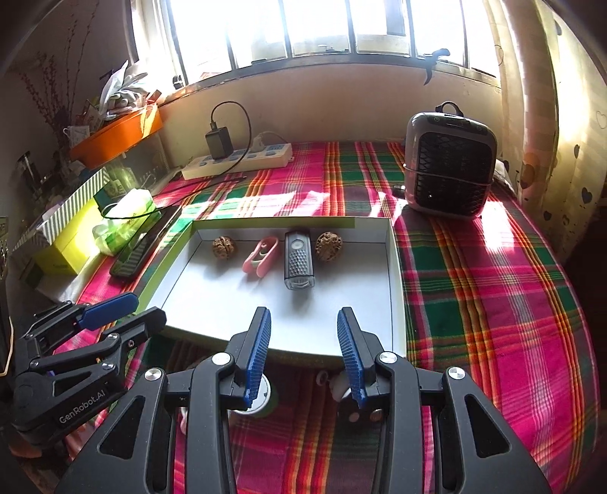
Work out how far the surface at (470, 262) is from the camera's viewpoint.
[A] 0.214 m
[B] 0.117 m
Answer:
A
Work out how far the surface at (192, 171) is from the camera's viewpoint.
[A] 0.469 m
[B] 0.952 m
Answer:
A
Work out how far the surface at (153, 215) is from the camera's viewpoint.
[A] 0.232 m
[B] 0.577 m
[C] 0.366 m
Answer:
C
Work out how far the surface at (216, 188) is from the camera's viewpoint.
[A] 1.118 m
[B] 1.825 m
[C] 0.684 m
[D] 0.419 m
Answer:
D
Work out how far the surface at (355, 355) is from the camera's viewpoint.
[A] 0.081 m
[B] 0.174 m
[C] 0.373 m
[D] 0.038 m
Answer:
A
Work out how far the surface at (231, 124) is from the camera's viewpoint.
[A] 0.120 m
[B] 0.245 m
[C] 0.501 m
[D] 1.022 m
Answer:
C
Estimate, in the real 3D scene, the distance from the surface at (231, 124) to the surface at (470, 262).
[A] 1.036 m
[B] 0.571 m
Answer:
B
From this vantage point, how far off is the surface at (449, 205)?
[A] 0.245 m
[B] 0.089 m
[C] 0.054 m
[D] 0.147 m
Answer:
A
